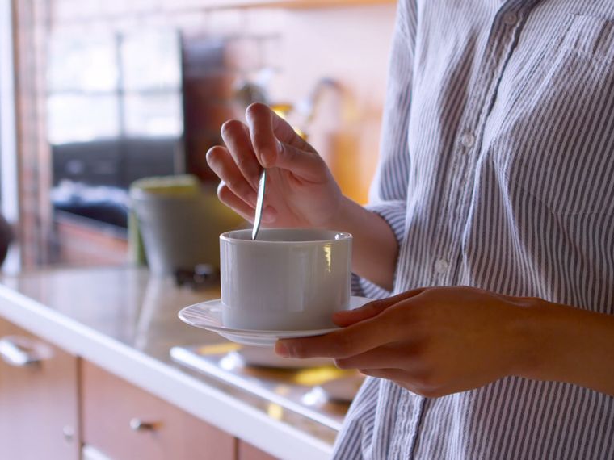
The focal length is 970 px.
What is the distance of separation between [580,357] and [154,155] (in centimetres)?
247

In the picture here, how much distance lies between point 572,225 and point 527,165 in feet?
0.18

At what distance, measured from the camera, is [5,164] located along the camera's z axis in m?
4.54

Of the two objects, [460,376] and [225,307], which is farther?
[225,307]

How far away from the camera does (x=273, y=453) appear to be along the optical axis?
113 cm

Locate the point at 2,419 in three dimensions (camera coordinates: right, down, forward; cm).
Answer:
(-61, 38, 199)

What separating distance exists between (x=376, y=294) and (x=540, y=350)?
371mm

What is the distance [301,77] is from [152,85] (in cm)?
84

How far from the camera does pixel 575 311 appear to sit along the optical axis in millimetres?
613

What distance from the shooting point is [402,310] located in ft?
1.89

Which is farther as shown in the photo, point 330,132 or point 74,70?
point 74,70

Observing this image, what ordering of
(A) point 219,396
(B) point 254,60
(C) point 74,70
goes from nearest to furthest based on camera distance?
(A) point 219,396
(B) point 254,60
(C) point 74,70

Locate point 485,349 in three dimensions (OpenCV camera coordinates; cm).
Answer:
(11, 7, 58)

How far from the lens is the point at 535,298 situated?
62 cm

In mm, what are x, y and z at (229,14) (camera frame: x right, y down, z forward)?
(-206, -577, 2602)

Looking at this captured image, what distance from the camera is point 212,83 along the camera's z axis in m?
2.73

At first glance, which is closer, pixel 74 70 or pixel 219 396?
pixel 219 396

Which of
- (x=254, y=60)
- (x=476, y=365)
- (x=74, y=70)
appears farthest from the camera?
(x=74, y=70)

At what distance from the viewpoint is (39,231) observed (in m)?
4.15

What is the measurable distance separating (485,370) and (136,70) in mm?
2612

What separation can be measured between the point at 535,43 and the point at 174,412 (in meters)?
0.80

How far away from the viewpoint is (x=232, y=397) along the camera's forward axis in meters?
1.21

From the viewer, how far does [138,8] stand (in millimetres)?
3118
